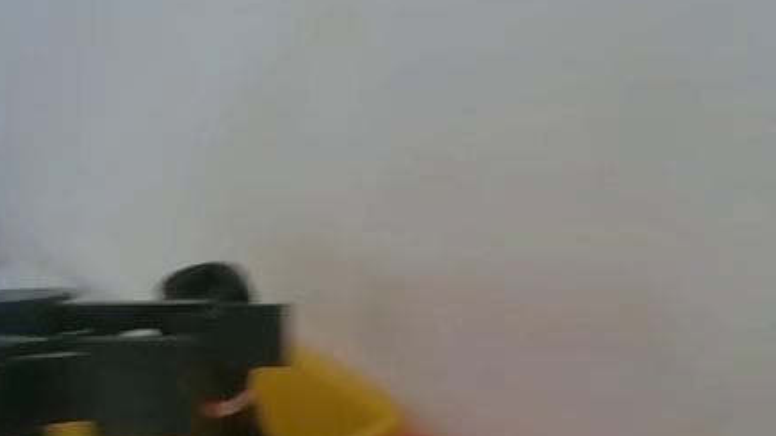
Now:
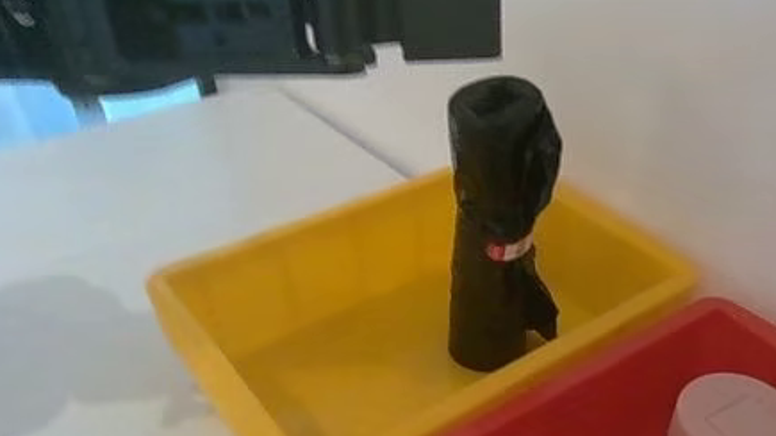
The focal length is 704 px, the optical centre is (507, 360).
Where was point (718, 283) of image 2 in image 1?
[423, 424]
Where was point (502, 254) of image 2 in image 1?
[215, 411]
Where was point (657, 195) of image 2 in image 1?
[369, 354]
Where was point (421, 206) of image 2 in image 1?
hidden
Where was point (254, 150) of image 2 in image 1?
hidden
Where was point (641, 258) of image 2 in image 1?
[355, 407]
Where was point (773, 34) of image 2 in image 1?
[428, 231]
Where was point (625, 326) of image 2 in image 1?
out of view
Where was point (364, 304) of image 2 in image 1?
out of view
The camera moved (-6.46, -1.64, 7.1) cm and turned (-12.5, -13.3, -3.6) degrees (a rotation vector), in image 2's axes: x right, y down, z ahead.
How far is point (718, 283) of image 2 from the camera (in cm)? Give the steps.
Match in image 1: (423, 424)
Lens distortion: small
With the camera's turn undone = (423, 424) rotated by (12.5, 13.3, 3.6) degrees = (589, 269)
Parallax in x = 589 − 718 = -129 px
Pixels from centre = 589 − 507 = 82 px
Depth = (focal length × move right − pixels from centre × move ahead) ÷ parallax = (704 × (-6.46) − 82 × 7.1) ÷ (-129) = (-4547.84 − 582.2) ÷ (-129) = -5130.04 ÷ (-129) = 39.8 cm
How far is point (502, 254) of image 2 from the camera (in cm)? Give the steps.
Match in image 1: (215, 411)
Lens distortion: small
With the camera's turn undone = (215, 411) rotated by (12.5, 13.3, 3.6) degrees = (393, 245)
Parallax in x = 393 − 502 = -109 px
Pixels from centre = 393 − 507 = -114 px
Depth = (focal length × move right − pixels from centre × move ahead) ÷ parallax = (704 × (-6.46) − (-114) × 7.1) ÷ (-109) = (-4547.84 − (-809.4)) ÷ (-109) = -3738.44 ÷ (-109) = 34.3 cm
